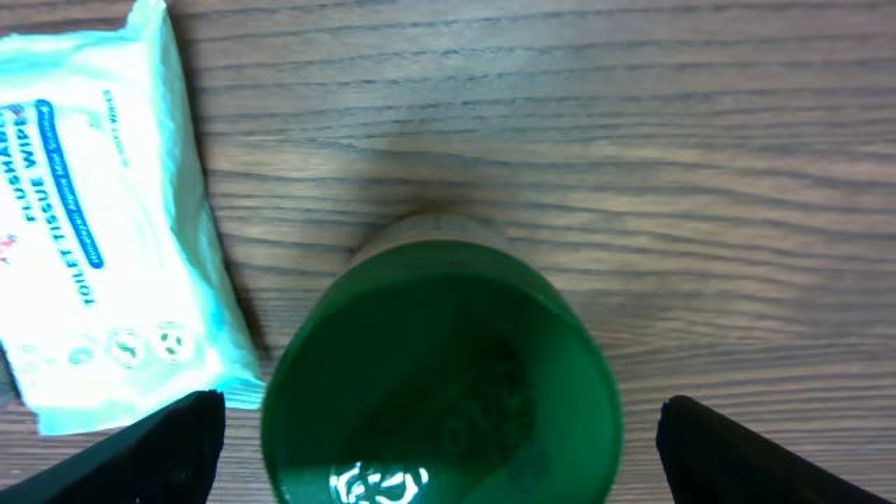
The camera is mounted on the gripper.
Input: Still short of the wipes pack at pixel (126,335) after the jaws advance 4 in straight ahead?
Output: nope
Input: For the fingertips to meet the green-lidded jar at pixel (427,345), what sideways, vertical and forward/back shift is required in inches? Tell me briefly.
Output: 0.1 in to the left, 1.0 in up and 0.3 in back in the hand's frame.
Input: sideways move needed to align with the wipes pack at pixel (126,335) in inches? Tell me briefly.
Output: It's 4.0 in to the left.
